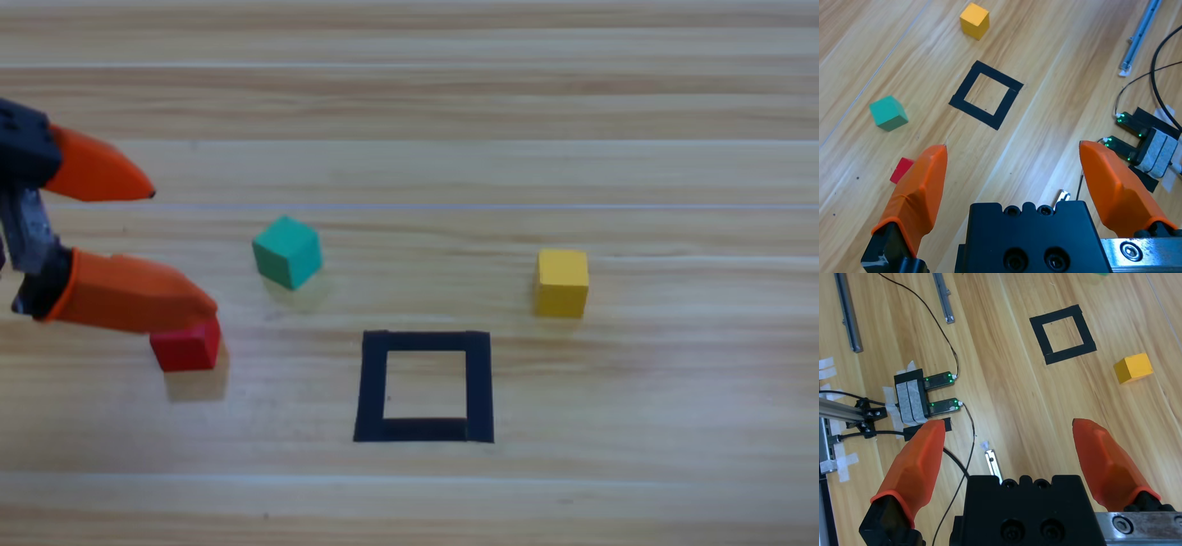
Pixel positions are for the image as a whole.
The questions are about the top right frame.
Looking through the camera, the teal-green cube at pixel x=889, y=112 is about 36.1 centimetres away.
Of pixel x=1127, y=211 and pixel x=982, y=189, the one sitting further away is pixel x=982, y=189.
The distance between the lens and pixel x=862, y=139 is 39.2 centimetres.
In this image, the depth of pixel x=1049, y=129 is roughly 39.8 centimetres.
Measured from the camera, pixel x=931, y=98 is 41.0 centimetres away.
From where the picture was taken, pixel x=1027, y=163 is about 38.4 centimetres away.
